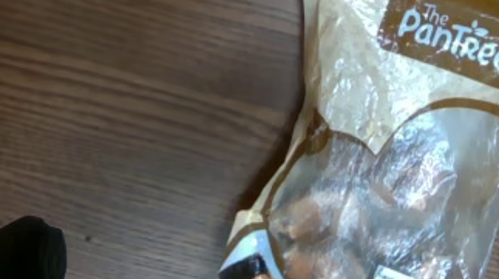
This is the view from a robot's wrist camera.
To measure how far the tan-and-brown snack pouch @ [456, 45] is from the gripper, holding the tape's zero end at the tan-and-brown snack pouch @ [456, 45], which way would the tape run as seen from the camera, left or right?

Left

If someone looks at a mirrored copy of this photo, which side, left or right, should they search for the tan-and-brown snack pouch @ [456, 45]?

Left

